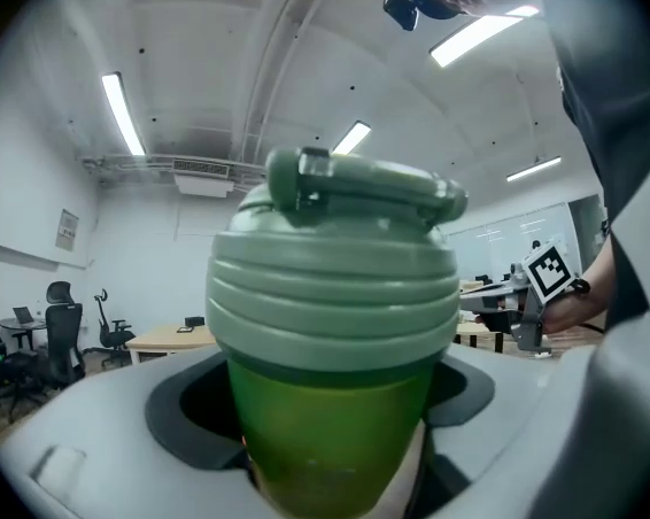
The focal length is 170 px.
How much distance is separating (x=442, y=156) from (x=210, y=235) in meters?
5.099

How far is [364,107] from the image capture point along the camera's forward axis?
2043 mm

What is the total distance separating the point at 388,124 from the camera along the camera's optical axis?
2.361 metres

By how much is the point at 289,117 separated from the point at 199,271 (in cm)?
294.3

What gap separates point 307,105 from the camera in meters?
1.975

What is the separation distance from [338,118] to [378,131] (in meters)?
0.767

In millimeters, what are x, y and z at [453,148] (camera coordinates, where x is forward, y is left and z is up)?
(2775, -2712, 2377)

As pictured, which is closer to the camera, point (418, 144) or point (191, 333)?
point (191, 333)

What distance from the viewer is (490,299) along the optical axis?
200 mm

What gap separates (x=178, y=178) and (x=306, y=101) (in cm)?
225.4

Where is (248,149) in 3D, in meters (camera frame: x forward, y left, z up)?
(2.618, 1.356, 1.930)

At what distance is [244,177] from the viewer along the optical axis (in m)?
2.747

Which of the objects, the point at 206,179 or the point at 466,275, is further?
the point at 466,275

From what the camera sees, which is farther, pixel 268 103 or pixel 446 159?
pixel 446 159

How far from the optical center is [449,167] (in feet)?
11.110

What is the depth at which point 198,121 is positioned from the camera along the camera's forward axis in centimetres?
178.6

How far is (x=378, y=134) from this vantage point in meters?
2.615
